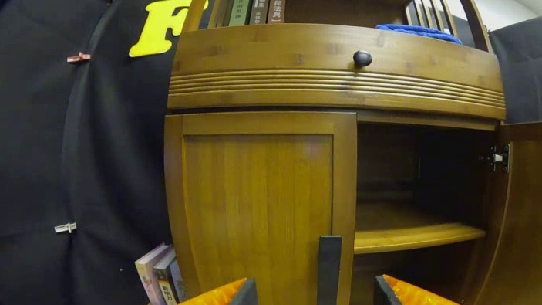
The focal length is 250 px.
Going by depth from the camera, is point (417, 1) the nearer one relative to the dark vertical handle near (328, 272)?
no

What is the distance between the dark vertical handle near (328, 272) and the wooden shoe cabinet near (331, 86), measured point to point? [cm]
29.2cm

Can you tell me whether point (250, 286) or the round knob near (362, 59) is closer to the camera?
point (250, 286)

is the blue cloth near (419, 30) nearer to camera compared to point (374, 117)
no

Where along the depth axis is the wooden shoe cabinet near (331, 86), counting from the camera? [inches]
12.6in

